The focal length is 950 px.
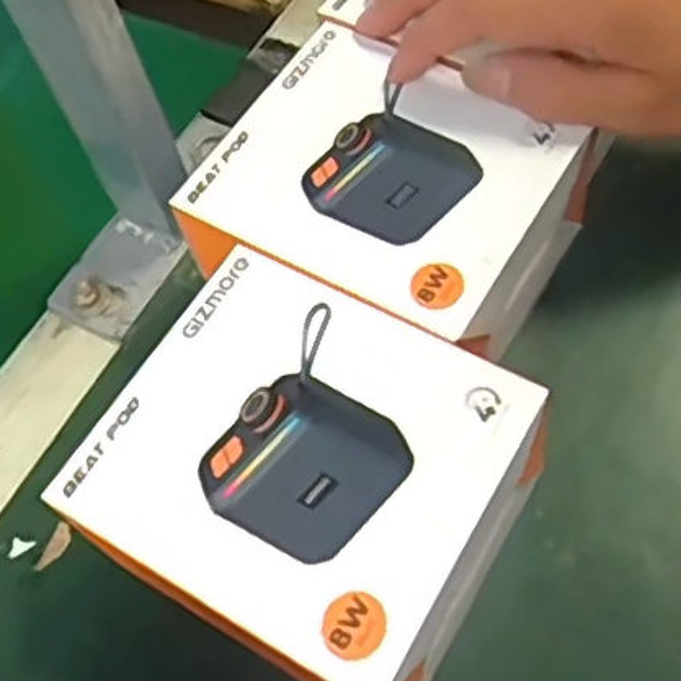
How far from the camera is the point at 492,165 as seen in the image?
0.31 m

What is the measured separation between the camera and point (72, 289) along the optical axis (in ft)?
1.26

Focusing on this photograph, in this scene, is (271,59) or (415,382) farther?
(271,59)

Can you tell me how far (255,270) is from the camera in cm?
30.5

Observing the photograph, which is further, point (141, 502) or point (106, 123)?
point (106, 123)

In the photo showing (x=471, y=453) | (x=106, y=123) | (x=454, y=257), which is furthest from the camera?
(x=106, y=123)

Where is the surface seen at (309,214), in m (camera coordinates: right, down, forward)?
(-0.010, -0.041, 0.312)

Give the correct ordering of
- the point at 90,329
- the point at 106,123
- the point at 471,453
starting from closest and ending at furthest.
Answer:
1. the point at 471,453
2. the point at 106,123
3. the point at 90,329

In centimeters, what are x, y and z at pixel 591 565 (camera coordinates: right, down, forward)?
(8.1, 7.2, 31.0)

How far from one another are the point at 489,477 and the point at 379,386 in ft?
0.14

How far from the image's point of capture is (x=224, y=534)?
26.5 centimetres

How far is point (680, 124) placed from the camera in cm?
30.8

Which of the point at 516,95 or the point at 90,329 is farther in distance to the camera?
the point at 90,329

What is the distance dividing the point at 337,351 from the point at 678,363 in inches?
5.32

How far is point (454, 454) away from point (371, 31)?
0.17 m

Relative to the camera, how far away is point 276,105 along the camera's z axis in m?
0.34

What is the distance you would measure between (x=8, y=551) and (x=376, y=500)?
14.7 centimetres

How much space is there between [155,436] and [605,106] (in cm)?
17.6

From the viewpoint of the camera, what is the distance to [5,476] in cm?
35.6

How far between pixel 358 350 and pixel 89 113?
133 millimetres

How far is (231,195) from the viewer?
0.32m

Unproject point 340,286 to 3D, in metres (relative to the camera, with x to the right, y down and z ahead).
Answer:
(0.000, -0.017, 0.298)

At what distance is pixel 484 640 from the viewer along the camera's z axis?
30.3 cm
